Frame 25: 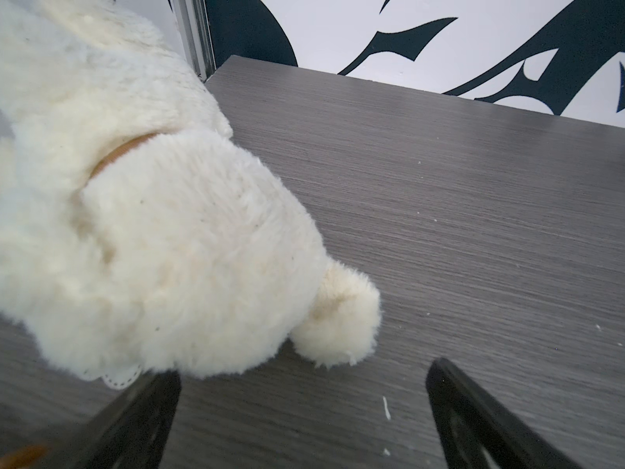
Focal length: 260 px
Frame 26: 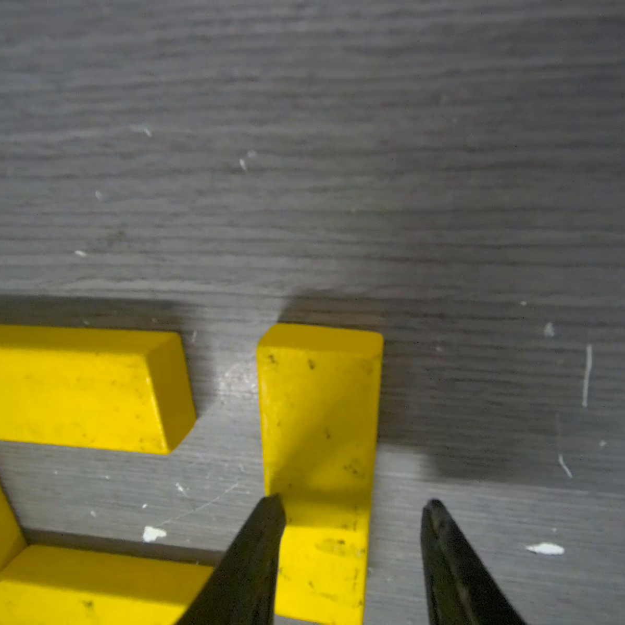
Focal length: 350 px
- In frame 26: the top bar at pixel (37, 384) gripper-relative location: 88 millimetres to the left / 31 millimetres up / 12 millimetres forward
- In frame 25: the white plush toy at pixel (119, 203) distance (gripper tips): 85 millimetres
